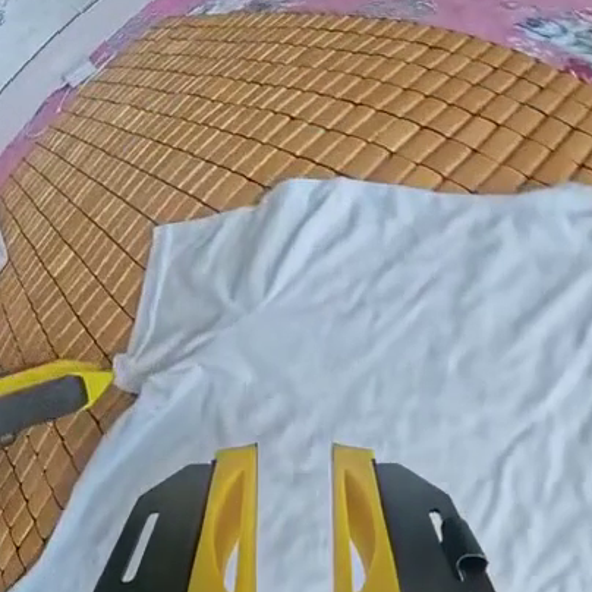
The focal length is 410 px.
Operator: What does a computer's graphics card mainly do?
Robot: It mainly produces the images that are shown on the screen.
Operator: How much more distant from the viewpoint is pixel (68, 123) than pixel (257, 320) in cm? Return JSON.
Robot: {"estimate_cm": 39.6}
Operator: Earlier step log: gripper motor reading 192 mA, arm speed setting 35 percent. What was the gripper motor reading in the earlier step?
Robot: The gripper motor reading was 192 mA.
Operator: The white short sleeve shirt @ (469, 421) is less than 50 cm from camera, true? Return JSON.
Robot: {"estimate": true}
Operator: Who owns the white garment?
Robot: The photo can't show who owns it, so I can't tell.
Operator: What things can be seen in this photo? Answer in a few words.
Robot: A garment, a tan tiled mat, patterned pink fabric and yellow-and-black grippers.
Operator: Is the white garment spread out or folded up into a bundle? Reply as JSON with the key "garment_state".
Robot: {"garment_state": "spread out"}
